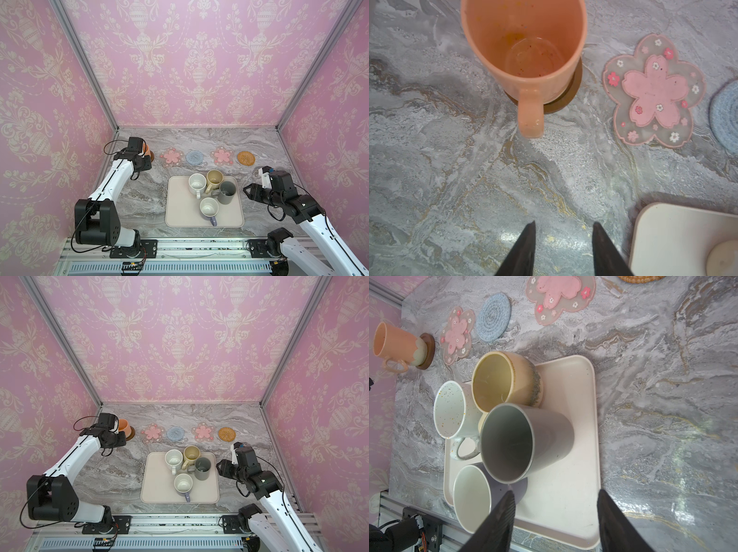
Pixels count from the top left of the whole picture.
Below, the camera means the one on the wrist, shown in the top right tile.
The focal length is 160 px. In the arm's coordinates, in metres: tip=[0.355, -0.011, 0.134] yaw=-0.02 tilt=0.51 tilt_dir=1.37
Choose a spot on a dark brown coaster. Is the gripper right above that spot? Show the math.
Dark brown coaster: at (567, 99)
Spot straight below the gripper: (553, 183)
Error right in the image ≈ 0.018 m
Error up in the image ≈ 0.105 m
Image right, in the arm's axes = (cos(yaw), sin(yaw)) = (cos(-0.02), sin(-0.02)) = (1.000, -0.020)
Image up, in the arm's axes = (-sin(yaw), cos(yaw)) = (0.020, 1.000)
Move = error right × image right + error up × image up = 0.018 × (1.000, -0.020) + 0.105 × (0.020, 1.000) = (0.020, 0.105) m
Target = tip + move = (0.355, -0.011) + (0.020, 0.105) = (0.375, 0.094) m
Length of the move = √(0.020² + 0.105²) = 0.107 m
Lined up (within 0.02 m)? 0.107 ≥ 0.02, so no
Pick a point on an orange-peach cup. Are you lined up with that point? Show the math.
Orange-peach cup: at (525, 44)
Spot straight below the gripper: (553, 183)
Error right in the image ≈ -0.035 m
Error up in the image ≈ 0.164 m
Image right, in the arm's axes = (cos(yaw), sin(yaw)) = (cos(-0.02), sin(-0.02)) = (1.000, -0.020)
Image up, in the arm's axes = (-sin(yaw), cos(yaw)) = (0.020, 1.000)
Move = error right × image right + error up × image up = -0.035 × (1.000, -0.020) + 0.164 × (0.020, 1.000) = (-0.032, 0.165) m
Target = tip + move = (0.355, -0.011) + (-0.032, 0.165) = (0.323, 0.154) m
Length of the move = √((-0.032)² + 0.165²) = 0.168 m
Lined up (within 0.02 m)? 0.168 ≥ 0.02, so no
